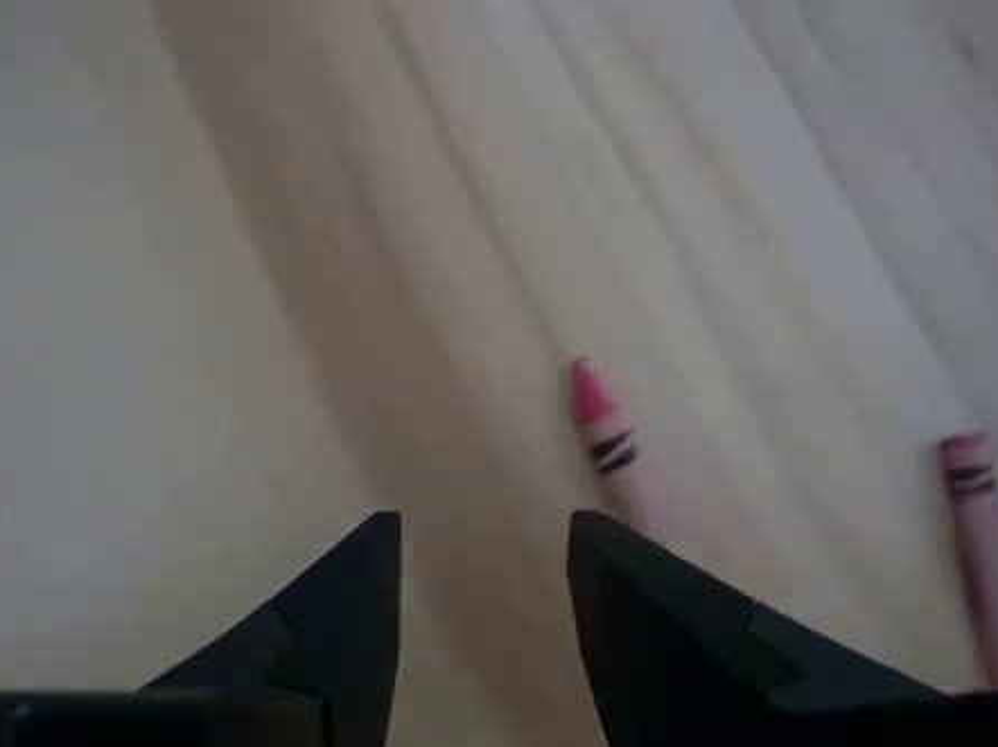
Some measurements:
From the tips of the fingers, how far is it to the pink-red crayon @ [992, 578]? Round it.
13 cm
